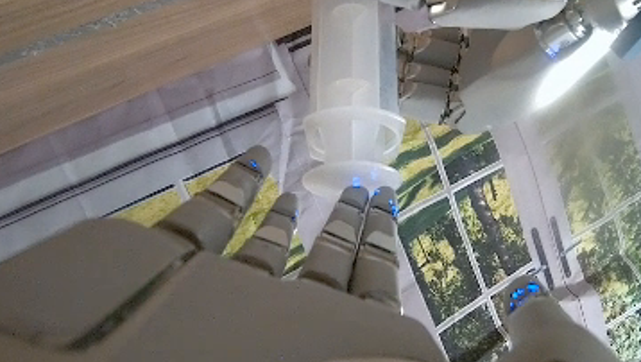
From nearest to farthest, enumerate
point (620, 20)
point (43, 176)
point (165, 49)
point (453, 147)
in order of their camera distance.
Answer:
point (620, 20)
point (165, 49)
point (43, 176)
point (453, 147)

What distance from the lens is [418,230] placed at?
67.6 cm

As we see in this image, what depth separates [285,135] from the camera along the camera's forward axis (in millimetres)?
649

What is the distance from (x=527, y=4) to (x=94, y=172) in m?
0.591

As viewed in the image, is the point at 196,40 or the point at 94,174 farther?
the point at 94,174

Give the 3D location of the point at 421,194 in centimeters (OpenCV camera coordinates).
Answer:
(17.9, 2.1, 67.5)

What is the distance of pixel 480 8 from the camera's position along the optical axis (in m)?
0.180

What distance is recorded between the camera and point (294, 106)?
0.654 metres

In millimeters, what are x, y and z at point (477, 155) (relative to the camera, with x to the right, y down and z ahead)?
(285, -44, 688)

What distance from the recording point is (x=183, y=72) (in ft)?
1.974

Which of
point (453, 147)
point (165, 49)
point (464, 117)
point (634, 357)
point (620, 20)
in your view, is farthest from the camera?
point (634, 357)

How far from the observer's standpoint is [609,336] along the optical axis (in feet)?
2.422

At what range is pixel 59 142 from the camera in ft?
1.964

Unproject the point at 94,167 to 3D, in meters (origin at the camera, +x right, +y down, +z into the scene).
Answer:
(-0.304, -0.017, 0.604)

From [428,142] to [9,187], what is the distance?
598 mm

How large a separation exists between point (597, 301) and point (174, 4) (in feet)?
2.816

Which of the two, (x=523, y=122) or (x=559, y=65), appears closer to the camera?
(x=559, y=65)

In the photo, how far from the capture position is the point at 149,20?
40.7cm

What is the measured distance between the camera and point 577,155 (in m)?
0.736

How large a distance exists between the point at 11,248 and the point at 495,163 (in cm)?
73.3

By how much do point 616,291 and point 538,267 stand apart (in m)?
0.200

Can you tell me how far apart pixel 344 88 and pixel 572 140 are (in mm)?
732
